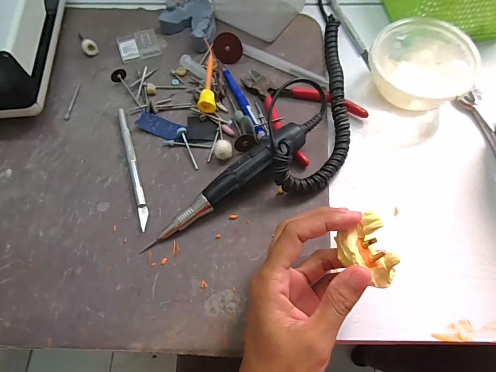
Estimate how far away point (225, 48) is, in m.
0.345
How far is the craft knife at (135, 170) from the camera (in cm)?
30.9
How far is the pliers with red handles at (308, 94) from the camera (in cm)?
33.4
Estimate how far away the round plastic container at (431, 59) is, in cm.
33.1
